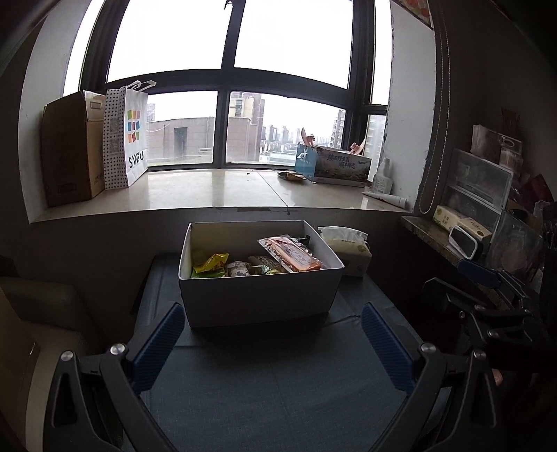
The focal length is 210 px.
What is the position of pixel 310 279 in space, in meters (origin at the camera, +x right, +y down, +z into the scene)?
(0.062, 0.067, 0.367)

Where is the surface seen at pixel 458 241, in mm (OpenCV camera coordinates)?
(610, 2, 515)

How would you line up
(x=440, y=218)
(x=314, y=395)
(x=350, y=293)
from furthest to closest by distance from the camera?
(x=440, y=218) > (x=350, y=293) > (x=314, y=395)

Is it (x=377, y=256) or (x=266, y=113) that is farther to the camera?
(x=266, y=113)

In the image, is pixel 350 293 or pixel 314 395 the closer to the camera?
pixel 314 395

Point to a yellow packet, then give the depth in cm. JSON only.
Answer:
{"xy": [211, 263], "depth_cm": 40.6}

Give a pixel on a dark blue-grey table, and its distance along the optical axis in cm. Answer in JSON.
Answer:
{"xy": [279, 386], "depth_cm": 28.0}

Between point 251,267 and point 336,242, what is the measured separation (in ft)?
0.790

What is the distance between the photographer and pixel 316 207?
2.051ft

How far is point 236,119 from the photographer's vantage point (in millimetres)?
936

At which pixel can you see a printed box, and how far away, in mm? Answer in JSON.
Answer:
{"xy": [334, 163], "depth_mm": 889}

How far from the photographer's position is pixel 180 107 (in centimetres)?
82.8

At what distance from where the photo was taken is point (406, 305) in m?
1.062

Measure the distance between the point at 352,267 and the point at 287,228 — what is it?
202mm

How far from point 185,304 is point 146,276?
1.158ft

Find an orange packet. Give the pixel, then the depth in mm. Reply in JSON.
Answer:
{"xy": [291, 254], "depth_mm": 440}

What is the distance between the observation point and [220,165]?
1.010m

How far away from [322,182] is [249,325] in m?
0.732

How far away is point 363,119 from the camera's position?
99.7cm

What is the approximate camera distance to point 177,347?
31.5 cm

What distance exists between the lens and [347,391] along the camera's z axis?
27.3cm

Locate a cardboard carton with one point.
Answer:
[70, 153]

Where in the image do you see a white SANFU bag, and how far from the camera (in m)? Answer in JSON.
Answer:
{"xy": [127, 136], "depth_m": 0.612}
